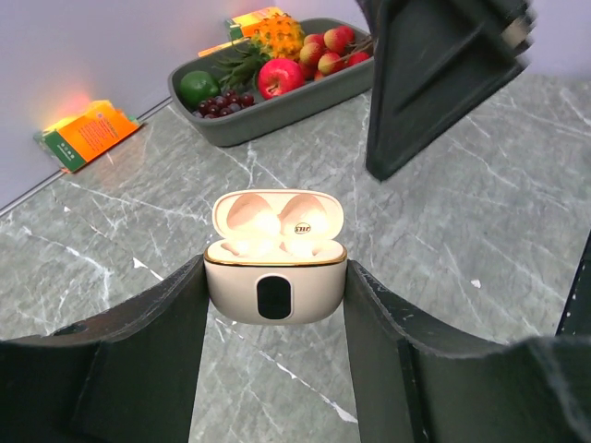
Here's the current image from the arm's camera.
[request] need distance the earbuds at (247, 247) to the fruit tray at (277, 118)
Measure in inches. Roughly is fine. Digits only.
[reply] 18
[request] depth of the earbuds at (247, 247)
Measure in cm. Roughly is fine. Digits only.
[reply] 14
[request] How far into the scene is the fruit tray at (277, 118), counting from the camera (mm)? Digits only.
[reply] 566
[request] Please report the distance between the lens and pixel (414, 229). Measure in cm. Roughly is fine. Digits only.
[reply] 41
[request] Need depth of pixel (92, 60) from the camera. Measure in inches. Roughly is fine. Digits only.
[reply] 25
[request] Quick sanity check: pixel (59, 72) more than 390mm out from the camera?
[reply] Yes
